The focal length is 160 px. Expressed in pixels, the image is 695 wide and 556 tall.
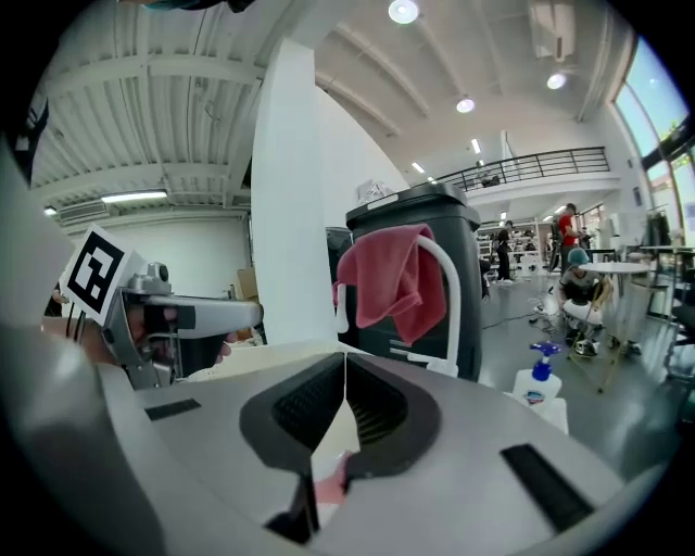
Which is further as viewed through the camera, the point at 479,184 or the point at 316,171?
the point at 479,184

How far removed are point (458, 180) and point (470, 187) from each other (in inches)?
16.43

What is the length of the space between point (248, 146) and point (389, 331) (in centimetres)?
248.3

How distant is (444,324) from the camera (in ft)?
1.693

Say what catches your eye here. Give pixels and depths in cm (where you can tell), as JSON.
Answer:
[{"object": "soap bottle", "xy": [541, 380]}, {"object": "red towel", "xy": [390, 276], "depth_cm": 22.9}]

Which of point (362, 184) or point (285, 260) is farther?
point (362, 184)

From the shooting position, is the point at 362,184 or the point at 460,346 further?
the point at 362,184

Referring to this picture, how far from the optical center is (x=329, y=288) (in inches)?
25.34

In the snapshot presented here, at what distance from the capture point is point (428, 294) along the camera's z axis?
0.781 feet

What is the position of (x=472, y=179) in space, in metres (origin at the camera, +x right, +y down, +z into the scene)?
(3.666, -2.820, 3.752)

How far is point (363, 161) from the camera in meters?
2.196

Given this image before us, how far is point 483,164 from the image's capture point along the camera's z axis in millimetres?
3396

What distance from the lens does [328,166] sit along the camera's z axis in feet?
5.780

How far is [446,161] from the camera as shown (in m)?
4.034

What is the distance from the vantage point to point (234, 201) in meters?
2.797

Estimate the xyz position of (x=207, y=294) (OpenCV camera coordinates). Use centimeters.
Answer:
(-291.9, 41.4, 276.2)

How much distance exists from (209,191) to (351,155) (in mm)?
2689

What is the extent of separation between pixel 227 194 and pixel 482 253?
6.398 meters
